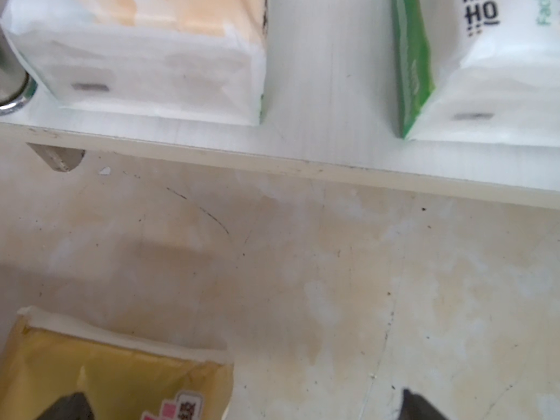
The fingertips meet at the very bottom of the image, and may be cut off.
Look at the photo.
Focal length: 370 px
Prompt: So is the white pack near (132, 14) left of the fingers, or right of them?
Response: Left, judging by the image.

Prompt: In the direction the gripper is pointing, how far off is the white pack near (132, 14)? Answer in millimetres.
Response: Roughly 67 millimetres.

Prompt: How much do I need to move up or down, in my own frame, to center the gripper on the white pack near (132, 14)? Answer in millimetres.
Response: Nudge it 87 millimetres up.

